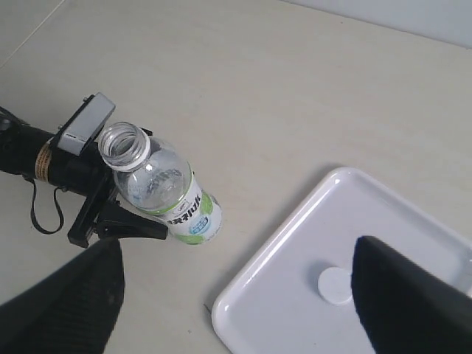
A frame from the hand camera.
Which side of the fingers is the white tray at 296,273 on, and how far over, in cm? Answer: 7.5cm right
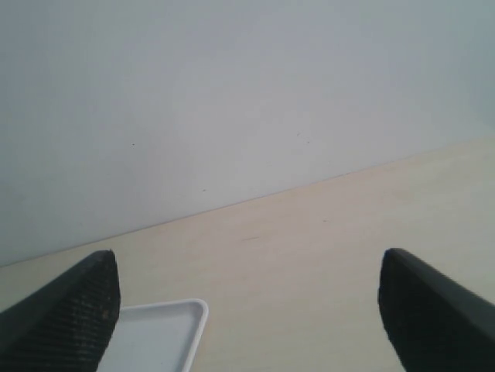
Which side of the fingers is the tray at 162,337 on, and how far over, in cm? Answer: 9.6cm left
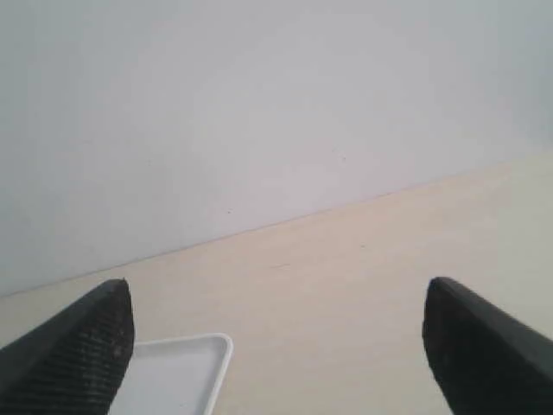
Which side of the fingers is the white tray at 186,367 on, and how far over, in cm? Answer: 9.3cm left
